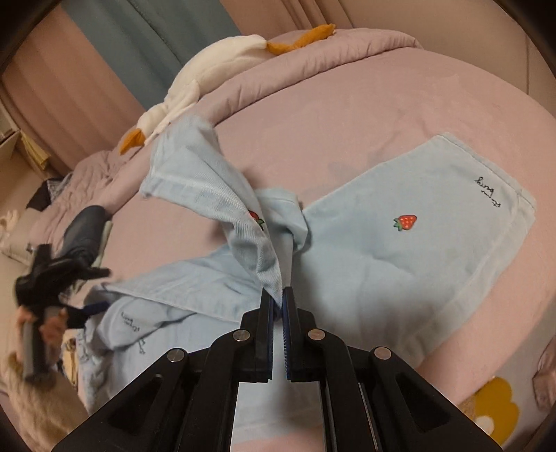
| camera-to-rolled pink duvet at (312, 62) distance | 0.451 m |
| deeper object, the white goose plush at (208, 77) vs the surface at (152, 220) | The white goose plush at (208, 77) |
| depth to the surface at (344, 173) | 0.241 m |
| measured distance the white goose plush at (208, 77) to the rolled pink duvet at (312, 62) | 0.357 m |
